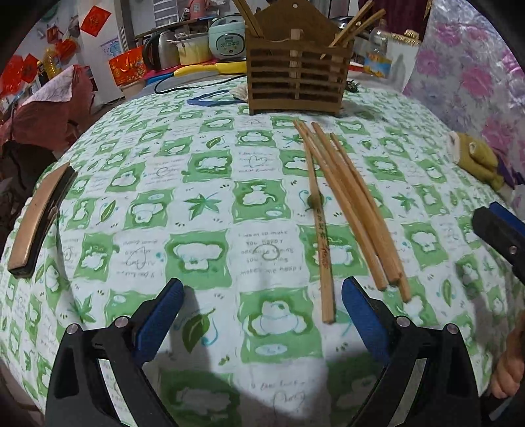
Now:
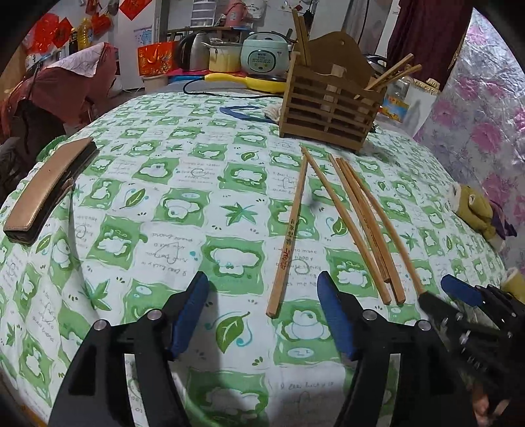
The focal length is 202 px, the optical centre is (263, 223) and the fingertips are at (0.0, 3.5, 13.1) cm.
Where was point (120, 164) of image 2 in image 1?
[95, 181]
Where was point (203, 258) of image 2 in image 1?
[168, 257]
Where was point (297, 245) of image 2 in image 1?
[265, 227]
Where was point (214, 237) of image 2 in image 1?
[177, 234]
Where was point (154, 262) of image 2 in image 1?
[126, 271]
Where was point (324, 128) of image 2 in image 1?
[294, 96]
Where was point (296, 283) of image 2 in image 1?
[265, 271]
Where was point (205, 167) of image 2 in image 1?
[170, 164]
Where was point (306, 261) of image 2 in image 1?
[276, 244]
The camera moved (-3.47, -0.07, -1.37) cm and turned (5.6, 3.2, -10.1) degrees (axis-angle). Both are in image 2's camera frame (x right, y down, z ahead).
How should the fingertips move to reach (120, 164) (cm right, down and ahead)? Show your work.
In image 1: (95, 181)
Lens distortion: too large to triangulate
Depth ≈ 18.5 cm
Right of the camera ≈ -16.6 cm
Down from the camera ≈ -6.9 cm
From the fingertips = (right, down, depth) - fingertips = (-16.6, -6.9, 18.5) - (0.0, 3.5, 13.1) = (-16.6, -10.4, 5.4) cm
If I closed now, would that point be between the fingertips? no
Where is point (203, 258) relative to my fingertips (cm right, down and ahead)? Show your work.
In image 1: (168, 257)
Lens distortion: too large to triangulate
Depth ≈ 13.1 cm
Right of the camera ≈ -4.0 cm
Down from the camera ≈ 2.4 cm
From the fingertips = (right, down, depth) - fingertips = (-4.0, 2.4, 13.1) - (0.0, 3.5, 13.1) = (-4.0, -1.1, 0.0) cm
If I closed now, would that point be between the fingertips? maybe
